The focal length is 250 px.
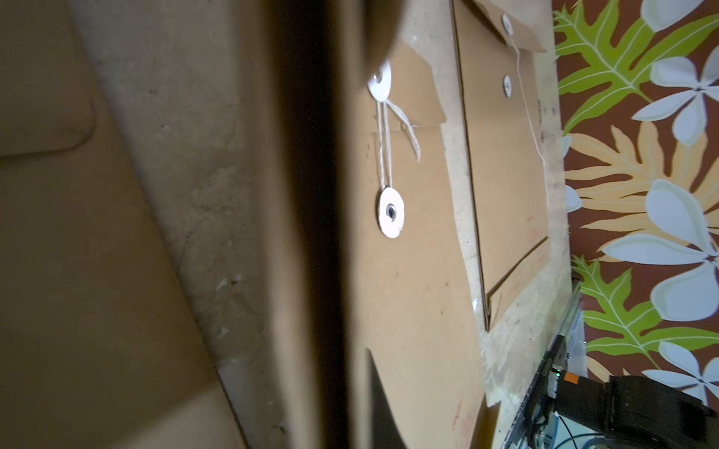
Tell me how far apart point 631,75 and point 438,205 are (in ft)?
1.88

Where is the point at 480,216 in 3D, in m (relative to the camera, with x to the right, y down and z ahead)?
(0.131, -0.005, 0.267)

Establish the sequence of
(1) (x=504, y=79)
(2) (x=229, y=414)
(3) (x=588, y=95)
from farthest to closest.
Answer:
1. (3) (x=588, y=95)
2. (1) (x=504, y=79)
3. (2) (x=229, y=414)

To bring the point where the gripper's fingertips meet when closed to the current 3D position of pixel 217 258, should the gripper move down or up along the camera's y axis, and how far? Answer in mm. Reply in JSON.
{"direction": "up", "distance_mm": 35}

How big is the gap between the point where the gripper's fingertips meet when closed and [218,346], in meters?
0.06

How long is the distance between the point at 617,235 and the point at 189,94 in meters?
0.76

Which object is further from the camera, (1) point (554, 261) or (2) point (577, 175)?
(2) point (577, 175)

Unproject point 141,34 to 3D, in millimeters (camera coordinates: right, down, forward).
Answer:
(-82, -66, 95)

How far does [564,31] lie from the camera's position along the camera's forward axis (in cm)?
52.9

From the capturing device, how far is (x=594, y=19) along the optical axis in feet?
1.62

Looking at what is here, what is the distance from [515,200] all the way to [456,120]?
0.519 ft

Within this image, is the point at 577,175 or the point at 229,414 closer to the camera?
the point at 229,414

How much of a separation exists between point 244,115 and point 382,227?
9.7 cm

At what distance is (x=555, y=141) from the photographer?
47.3 cm

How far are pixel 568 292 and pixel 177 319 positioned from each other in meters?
0.68

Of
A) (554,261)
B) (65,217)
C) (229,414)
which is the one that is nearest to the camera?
(65,217)

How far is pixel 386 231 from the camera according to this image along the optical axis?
0.17m

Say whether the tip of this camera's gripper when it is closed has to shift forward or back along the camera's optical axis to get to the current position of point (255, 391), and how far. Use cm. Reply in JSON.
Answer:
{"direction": "forward", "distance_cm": 2.6}

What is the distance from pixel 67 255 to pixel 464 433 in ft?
0.98

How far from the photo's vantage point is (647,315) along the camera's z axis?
20.59 inches

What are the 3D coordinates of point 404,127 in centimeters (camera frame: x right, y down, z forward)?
(3.5, -6.4, 18.4)

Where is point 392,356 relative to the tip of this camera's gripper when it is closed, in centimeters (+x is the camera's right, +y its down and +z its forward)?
(2.4, 3.6, 7.5)

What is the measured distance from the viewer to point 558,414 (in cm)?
39.6

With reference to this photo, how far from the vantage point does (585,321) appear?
0.61m

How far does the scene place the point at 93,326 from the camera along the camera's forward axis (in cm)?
8.5

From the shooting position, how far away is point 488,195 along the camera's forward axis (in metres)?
0.28
